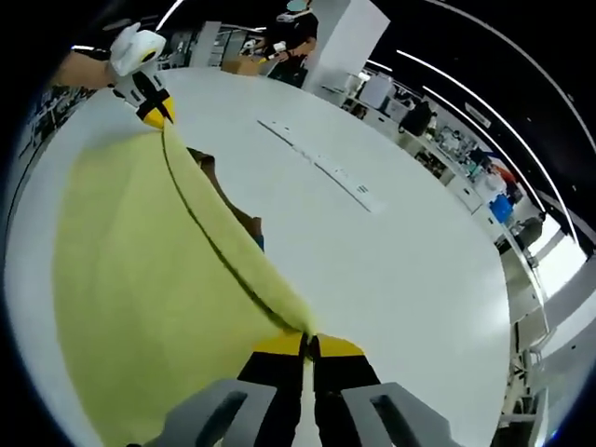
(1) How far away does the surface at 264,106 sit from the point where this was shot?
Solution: 418 millimeters.
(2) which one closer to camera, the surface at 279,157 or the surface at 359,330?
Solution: The surface at 359,330.
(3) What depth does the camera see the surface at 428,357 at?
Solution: 147 millimeters.
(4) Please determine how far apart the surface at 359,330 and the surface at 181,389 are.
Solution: 139 millimeters.
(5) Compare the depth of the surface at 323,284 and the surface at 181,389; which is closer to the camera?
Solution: The surface at 181,389.
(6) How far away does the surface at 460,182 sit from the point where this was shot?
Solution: 1446 millimeters.
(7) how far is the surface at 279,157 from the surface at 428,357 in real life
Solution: 313 millimeters.
